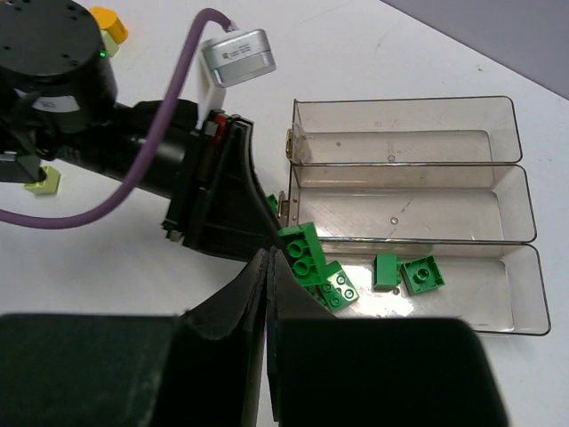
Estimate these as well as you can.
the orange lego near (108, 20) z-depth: 20.6 in
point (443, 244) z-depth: 12.5 in
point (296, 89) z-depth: 18.5 in
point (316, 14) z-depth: 20.1 in
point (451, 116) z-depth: 15.5 in
